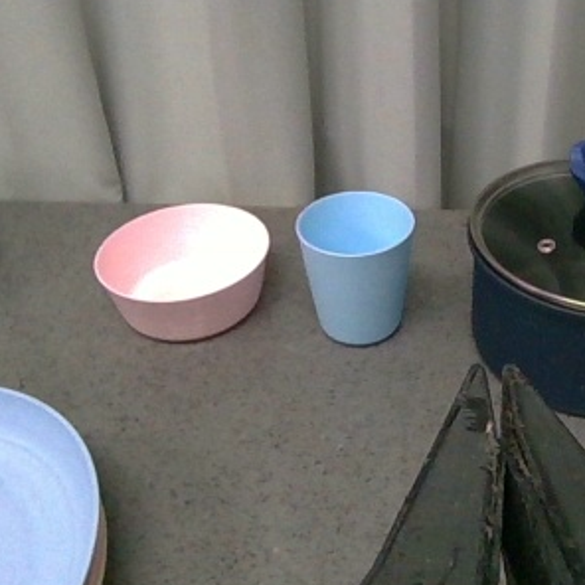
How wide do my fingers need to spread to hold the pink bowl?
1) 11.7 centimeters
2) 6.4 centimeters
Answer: 1)
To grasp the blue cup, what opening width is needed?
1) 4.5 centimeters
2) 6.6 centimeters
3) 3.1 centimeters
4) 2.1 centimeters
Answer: 2)
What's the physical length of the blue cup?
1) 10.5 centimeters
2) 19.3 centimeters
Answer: 1)
